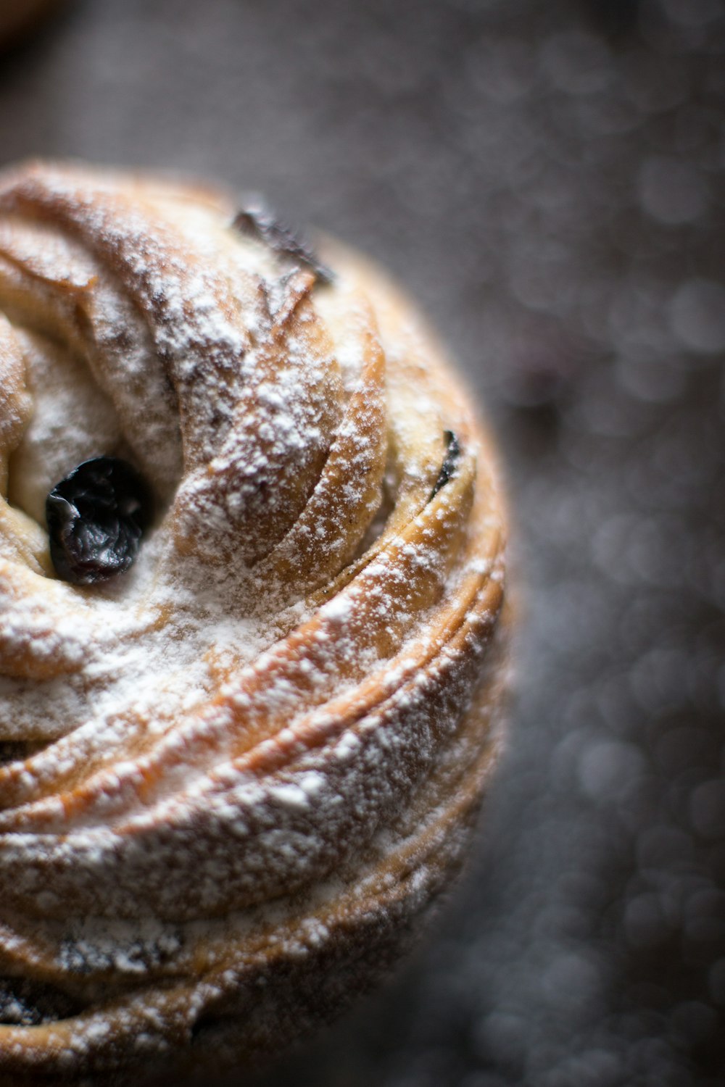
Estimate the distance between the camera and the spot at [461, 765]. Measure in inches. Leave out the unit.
4

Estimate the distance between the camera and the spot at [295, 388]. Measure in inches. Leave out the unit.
4

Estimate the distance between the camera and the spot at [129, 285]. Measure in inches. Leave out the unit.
4

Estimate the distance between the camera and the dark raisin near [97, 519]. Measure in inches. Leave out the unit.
4

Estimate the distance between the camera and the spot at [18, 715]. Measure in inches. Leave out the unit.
4

